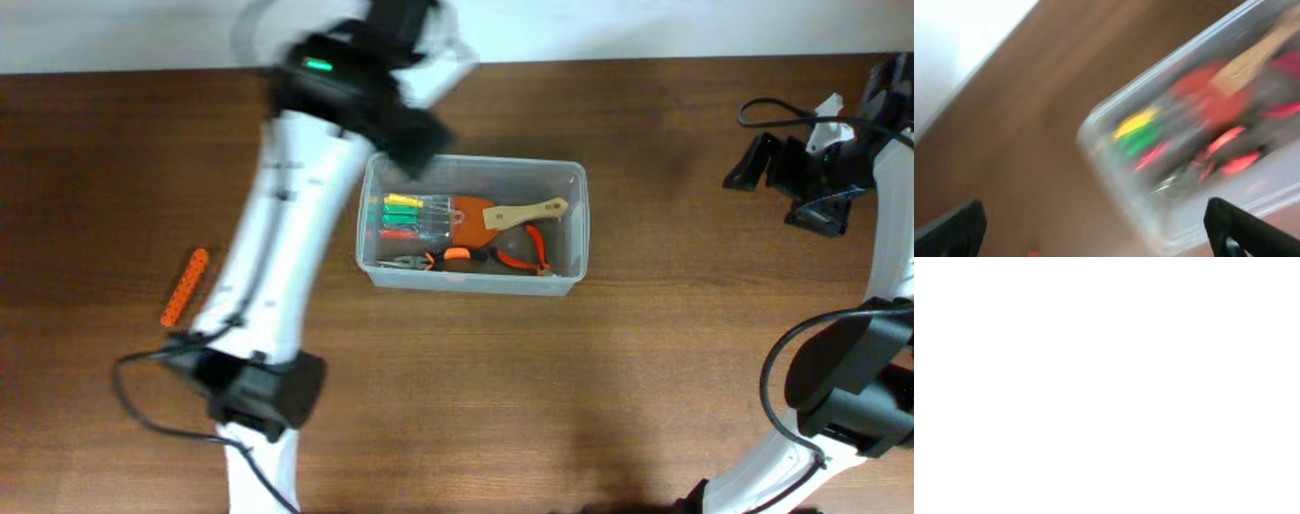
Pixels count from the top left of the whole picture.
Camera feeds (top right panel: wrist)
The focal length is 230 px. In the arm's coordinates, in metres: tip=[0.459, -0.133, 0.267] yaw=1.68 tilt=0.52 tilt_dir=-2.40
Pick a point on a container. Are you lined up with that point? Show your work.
Container: at (1153, 214)
Spot straight below the gripper: (1152, 144)
Error right in the picture ~ 0.004 m
Error up in the picture ~ -0.112 m
Picture right, in the arm's axes = (cos(yaw), sin(yaw)) = (cos(1.68), sin(1.68)) = (-0.109, 0.994)
Picture up, in the arm's axes = (-sin(yaw), cos(yaw)) = (-0.994, -0.109)
Move = error right * picture right + error up * picture up = 0.004 * (-0.109, 0.994) + (-0.112) * (-0.994, -0.109) = (0.111, 0.016) m
Goal = tip + move = (0.459, -0.133) + (0.111, 0.016) = (0.570, -0.117) m
Distance to move = sqrt(0.111**2 + 0.016**2) = 0.112 m
Lined up (within 0.02 m)? 0.112 >= 0.02, so no
